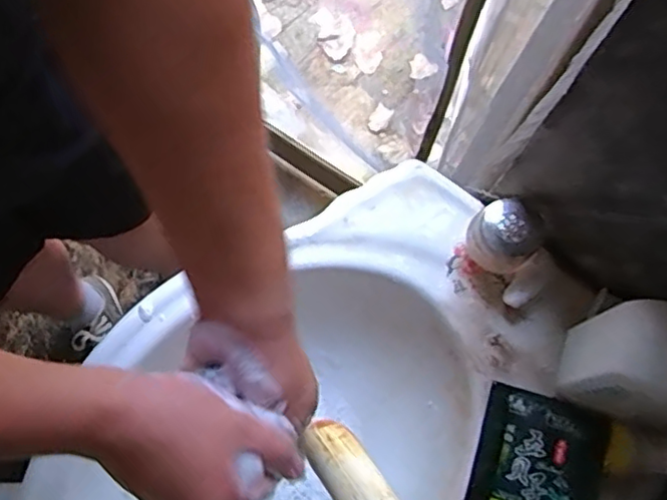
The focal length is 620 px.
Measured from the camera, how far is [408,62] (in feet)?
4.87

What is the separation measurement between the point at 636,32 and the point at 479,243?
0.721ft

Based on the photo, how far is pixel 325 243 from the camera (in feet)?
1.82

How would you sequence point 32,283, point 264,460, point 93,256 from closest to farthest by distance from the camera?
point 264,460, point 32,283, point 93,256

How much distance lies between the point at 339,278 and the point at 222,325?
8.40 inches

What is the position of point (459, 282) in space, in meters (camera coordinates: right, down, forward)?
(0.107, 0.028, 0.551)

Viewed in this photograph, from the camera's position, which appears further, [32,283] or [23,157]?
[32,283]

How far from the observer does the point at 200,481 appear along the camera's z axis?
1.145 feet

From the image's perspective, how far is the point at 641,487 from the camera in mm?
480

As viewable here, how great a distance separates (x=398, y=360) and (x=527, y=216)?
0.17m

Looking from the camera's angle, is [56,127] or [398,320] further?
[398,320]

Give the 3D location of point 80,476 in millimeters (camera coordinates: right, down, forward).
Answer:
(-208, 186, 493)

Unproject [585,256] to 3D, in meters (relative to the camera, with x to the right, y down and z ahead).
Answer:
(0.201, 0.005, 0.524)

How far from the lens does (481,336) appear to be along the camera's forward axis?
54.0 cm

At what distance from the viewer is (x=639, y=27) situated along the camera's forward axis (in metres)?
0.34

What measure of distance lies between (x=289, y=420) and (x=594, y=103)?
0.27 metres

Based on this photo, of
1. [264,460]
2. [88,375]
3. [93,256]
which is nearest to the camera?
[88,375]

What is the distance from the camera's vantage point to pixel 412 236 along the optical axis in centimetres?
56.2

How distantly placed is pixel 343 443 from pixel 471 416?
0.26 metres

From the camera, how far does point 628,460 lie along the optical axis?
48.3 cm

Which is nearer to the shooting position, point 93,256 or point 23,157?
point 23,157

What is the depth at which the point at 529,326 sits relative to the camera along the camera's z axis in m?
0.54

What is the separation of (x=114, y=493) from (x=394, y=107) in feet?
3.63
